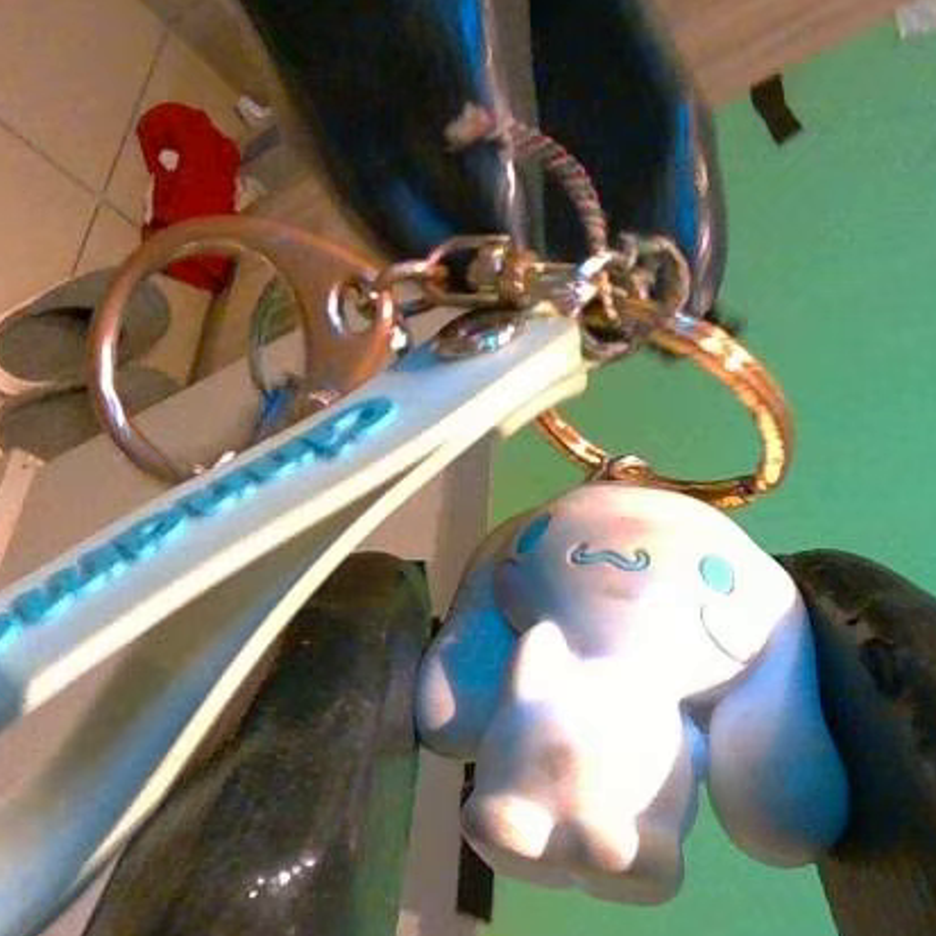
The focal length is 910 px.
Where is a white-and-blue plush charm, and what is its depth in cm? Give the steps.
Location: (617, 662)
Edge pixels: (565, 495), (671, 893)
Size in the image = sqrt((671 - 565)**2 + (893 - 495)**2) = 412 px
Actual size ~ 3.7 cm
Distance = focal length * actual size / size in the image = 910 * 3.7 / 412 = 8.2 cm
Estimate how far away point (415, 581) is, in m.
0.094
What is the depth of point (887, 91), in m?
0.472
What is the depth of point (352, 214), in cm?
9.1
